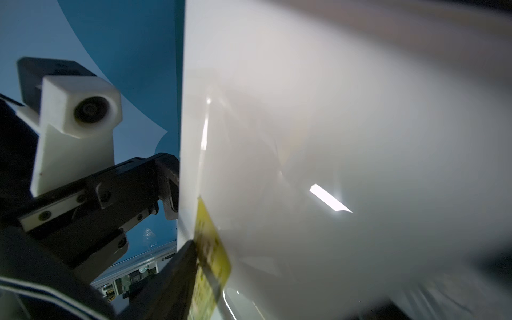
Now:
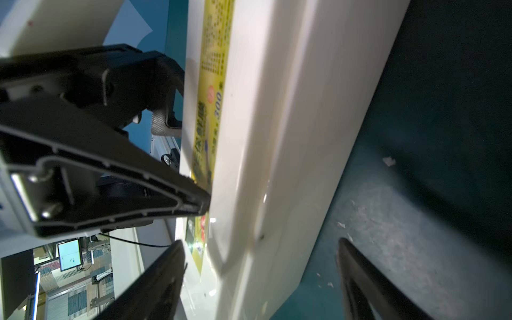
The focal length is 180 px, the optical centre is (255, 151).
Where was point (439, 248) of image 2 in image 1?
out of view
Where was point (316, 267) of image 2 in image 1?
out of view
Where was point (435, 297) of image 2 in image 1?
out of view
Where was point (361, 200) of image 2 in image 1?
out of view
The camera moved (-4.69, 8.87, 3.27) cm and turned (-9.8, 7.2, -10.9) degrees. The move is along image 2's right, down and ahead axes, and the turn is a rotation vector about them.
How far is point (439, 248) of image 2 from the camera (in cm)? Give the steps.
Same point in image 1: out of view, so can't triangulate
Depth ≈ 10.0 cm
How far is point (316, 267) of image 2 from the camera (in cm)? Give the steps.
Same point in image 1: out of view, so can't triangulate
Depth ≈ 15.9 cm
